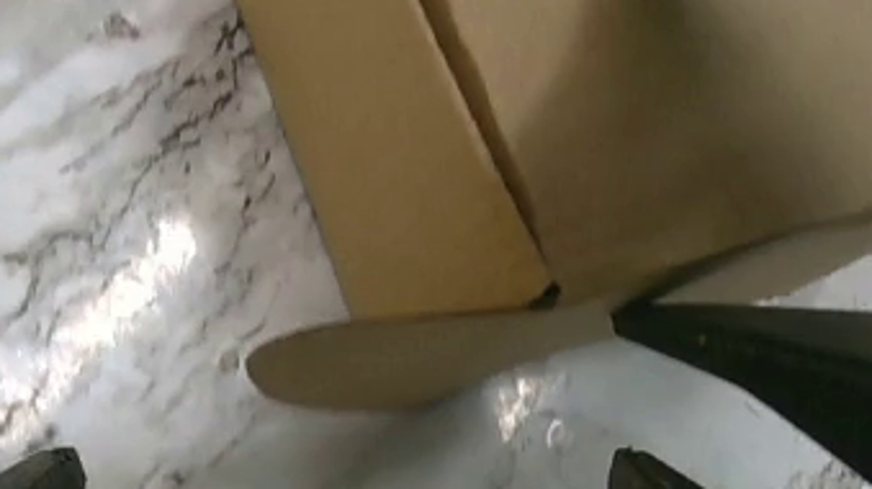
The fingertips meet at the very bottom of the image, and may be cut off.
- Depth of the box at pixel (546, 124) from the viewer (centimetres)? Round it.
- ~15cm
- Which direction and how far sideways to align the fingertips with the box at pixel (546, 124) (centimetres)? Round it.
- Right 3cm
